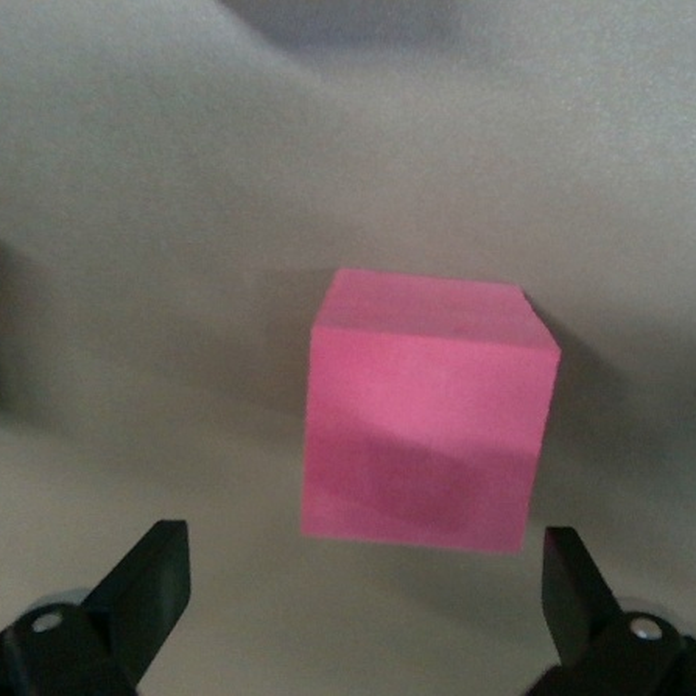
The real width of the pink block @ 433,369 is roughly 5.7 cm.
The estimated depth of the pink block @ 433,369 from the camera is 14.2 cm.
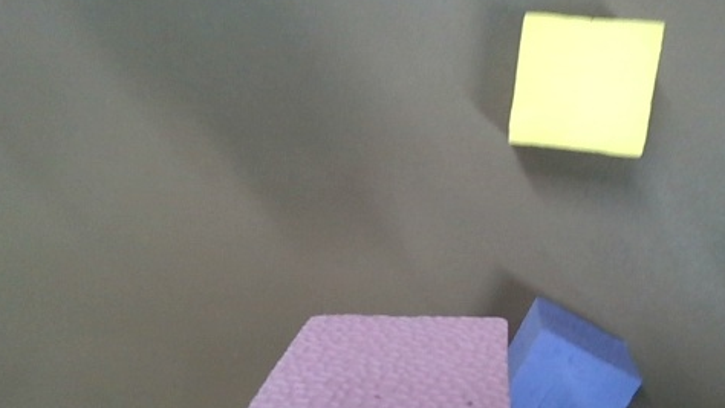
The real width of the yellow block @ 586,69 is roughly 6.1 cm.
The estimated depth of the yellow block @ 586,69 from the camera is 26.9 cm.
